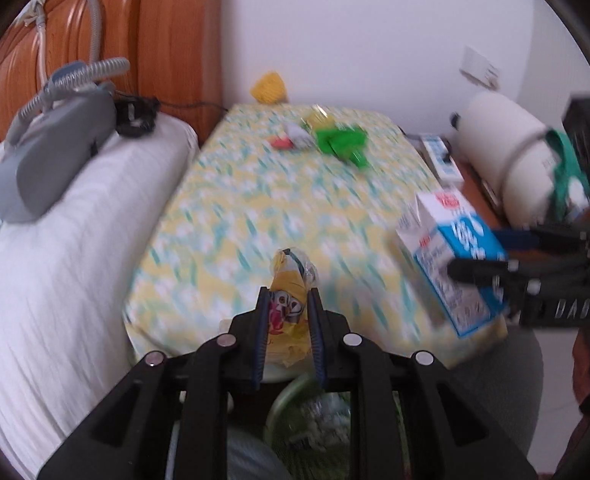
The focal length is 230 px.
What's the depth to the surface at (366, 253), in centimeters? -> The surface at (366, 253) sits about 22.9 cm away.
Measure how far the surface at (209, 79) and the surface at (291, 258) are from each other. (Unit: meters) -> roughly 0.441 m
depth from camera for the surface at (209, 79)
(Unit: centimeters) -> Around 36.5 cm.
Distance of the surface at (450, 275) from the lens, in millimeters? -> Maybe 127 mm.
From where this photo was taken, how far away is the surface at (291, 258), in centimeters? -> I'd estimate 12.2 cm.
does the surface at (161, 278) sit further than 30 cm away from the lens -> no
